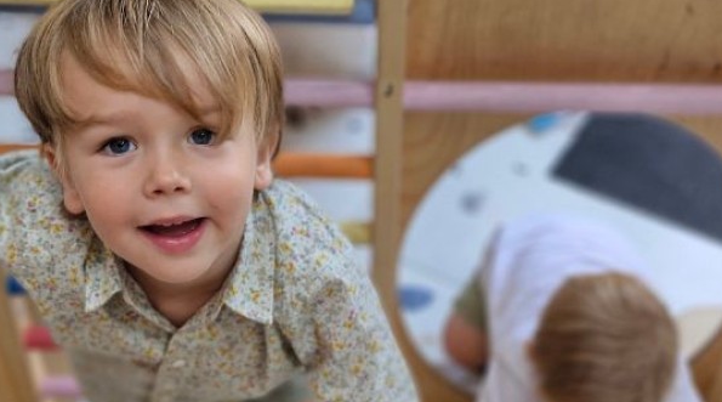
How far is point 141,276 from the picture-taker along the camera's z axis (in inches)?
30.7

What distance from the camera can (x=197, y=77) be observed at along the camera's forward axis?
25.0 inches

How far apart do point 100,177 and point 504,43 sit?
0.42m

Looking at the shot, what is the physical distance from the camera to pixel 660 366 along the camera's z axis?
1039mm

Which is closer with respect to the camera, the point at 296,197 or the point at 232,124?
the point at 232,124

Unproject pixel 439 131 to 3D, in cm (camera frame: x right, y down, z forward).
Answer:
(7, -6, 103)

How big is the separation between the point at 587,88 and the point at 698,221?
0.80m

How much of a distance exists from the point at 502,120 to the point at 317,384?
1.11ft

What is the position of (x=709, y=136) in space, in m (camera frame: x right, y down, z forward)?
(0.31, -0.06, 1.03)

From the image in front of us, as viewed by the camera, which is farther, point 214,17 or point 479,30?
point 479,30

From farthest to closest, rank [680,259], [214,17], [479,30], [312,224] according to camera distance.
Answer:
[680,259] > [479,30] > [312,224] > [214,17]

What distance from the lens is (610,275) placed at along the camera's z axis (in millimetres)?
1120

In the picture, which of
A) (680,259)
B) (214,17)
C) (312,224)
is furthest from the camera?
(680,259)

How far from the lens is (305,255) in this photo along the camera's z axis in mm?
747

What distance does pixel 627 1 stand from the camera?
928 mm

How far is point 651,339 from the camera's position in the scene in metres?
1.03

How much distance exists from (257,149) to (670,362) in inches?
20.7

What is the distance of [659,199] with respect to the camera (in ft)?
5.66

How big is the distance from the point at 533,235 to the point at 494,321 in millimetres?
121

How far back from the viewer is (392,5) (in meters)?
0.86

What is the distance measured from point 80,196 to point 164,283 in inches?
4.9

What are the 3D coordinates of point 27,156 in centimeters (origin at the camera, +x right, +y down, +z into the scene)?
(-23, -3, 79)

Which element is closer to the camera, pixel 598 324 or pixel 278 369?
pixel 278 369
